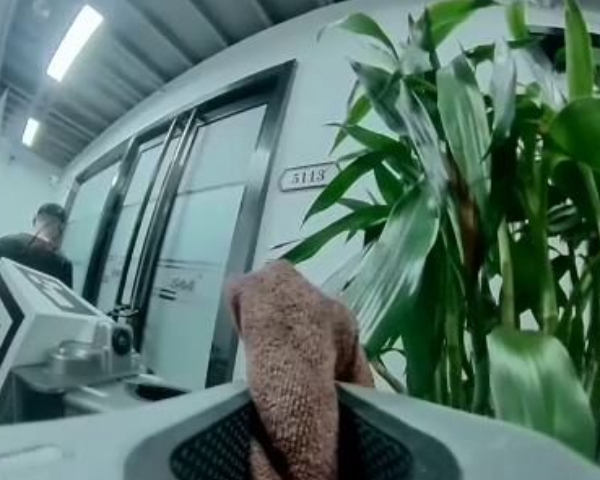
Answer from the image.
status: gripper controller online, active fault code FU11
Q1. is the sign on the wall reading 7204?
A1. No, the wall sign reads 5113.

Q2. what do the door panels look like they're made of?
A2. They look like frosted glass set in dark frames.

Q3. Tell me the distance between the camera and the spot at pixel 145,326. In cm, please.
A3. 122.7

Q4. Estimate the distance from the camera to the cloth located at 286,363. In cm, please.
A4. 7.4

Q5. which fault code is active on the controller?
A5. The active fault code is FU11.

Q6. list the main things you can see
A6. Leafy plant, brown cloth, glass doors, door sign, person, ceiling lights

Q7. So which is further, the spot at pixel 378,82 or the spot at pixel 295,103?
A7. spot at pixel 295,103

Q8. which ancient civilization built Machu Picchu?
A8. The Inca

